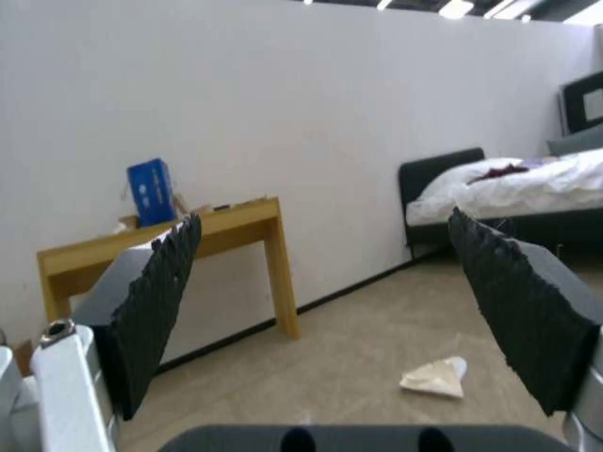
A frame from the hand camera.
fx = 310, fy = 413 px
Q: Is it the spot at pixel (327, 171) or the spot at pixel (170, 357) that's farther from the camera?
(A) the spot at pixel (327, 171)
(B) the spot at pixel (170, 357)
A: A
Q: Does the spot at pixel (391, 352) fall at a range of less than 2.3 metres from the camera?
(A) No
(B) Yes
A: B
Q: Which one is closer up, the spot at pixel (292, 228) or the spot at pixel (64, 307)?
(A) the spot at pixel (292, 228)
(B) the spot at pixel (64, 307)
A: B
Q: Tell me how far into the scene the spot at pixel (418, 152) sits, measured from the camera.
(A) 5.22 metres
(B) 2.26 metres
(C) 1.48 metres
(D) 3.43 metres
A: D
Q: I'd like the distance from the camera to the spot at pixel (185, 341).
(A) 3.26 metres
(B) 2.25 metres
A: B
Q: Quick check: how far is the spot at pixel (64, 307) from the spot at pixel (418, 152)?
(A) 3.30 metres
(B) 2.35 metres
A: A
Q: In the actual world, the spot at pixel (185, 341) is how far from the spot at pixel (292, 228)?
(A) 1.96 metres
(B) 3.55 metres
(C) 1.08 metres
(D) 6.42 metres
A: C
